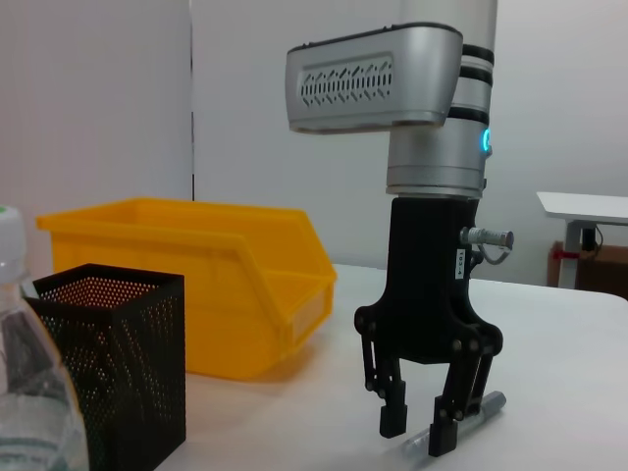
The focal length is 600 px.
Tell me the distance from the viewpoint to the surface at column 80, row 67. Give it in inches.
25.4
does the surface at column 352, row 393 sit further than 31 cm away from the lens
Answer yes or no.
yes
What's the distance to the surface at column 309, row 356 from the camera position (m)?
0.527
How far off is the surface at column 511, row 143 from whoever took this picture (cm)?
250.0
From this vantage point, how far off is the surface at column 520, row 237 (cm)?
257.6
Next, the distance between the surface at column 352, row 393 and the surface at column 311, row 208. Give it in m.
0.455
